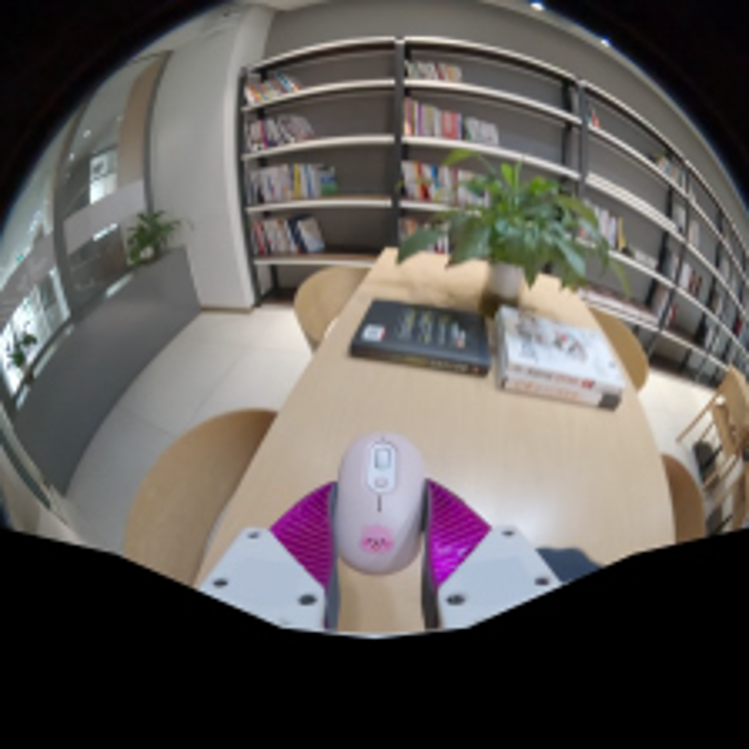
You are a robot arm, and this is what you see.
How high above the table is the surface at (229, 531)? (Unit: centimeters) 0.0 cm
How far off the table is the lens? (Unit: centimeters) 33.1 cm
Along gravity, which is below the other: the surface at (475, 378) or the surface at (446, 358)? the surface at (475, 378)
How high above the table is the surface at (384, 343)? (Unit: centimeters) 3.2 cm
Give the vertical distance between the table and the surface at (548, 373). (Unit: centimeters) 4.5 cm
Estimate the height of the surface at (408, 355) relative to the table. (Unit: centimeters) 2.3 cm
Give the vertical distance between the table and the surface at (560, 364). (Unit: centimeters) 5.2 cm
